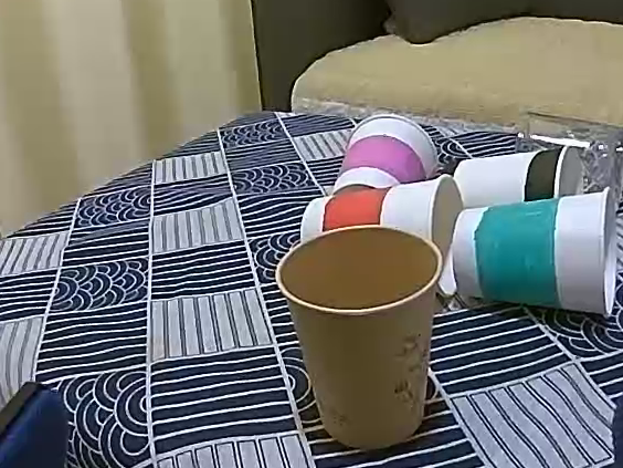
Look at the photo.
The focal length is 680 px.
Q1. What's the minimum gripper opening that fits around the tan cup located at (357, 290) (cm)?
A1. Around 5.5 centimetres, I'd say.

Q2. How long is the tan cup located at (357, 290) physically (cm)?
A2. Probably 10.1 centimetres.

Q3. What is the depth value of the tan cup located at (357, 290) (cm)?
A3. Roughly 31.8 centimetres from the viewpoint.

